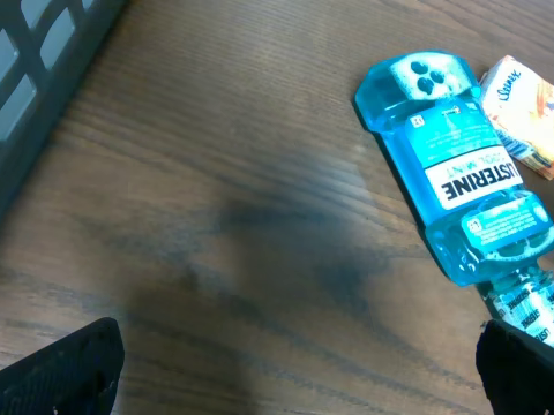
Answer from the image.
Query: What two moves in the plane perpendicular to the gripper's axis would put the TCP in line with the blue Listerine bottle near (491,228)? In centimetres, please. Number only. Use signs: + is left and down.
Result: -9.9, 2.0
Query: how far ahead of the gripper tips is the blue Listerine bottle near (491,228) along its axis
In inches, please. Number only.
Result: 3.7
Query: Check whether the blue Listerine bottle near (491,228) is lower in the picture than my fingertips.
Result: no
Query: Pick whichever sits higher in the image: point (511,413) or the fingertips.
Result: the fingertips
